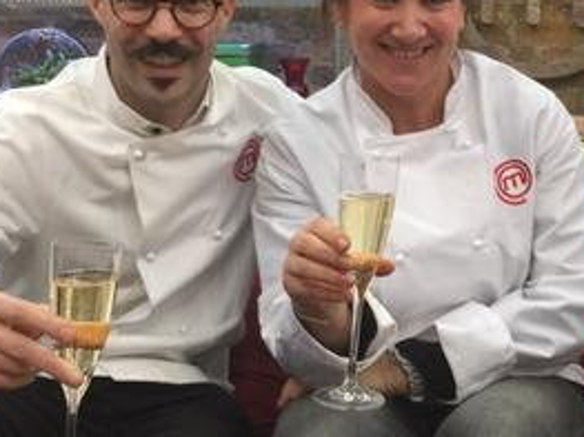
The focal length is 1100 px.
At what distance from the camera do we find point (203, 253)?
2.03 m

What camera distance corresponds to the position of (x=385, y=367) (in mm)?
1803

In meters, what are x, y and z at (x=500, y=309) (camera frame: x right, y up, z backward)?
(0.35, -0.15, -1.83)

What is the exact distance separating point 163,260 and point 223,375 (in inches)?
10.1

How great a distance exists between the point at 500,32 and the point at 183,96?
2610mm

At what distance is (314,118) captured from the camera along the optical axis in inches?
77.4

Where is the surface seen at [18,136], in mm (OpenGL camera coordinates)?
(-479, 148, -2015)

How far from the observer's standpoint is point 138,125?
2029mm

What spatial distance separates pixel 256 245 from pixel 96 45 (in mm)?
2889

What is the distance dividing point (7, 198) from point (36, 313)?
2.07 ft

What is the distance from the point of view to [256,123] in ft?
6.94

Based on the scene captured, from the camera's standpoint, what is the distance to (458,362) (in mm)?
1768

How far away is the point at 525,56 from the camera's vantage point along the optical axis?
4.34m

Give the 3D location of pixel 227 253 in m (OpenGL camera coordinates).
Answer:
(-0.12, -0.06, -2.08)

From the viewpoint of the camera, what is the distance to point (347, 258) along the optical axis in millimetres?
1576

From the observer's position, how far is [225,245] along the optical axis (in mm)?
2057

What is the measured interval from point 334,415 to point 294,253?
0.94ft

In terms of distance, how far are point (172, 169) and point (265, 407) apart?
463 mm
